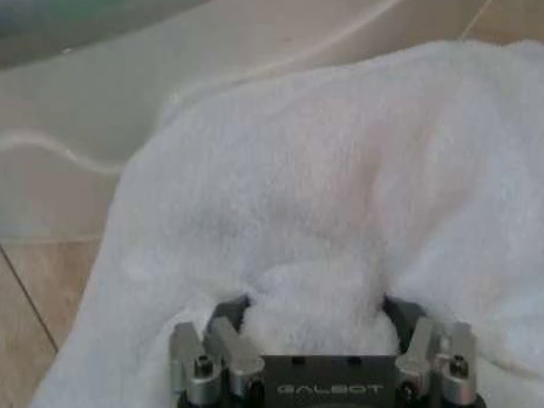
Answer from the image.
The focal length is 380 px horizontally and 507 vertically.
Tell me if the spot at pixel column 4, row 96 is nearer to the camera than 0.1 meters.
No.
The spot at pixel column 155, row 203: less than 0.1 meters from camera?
No.
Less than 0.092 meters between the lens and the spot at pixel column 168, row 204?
No.
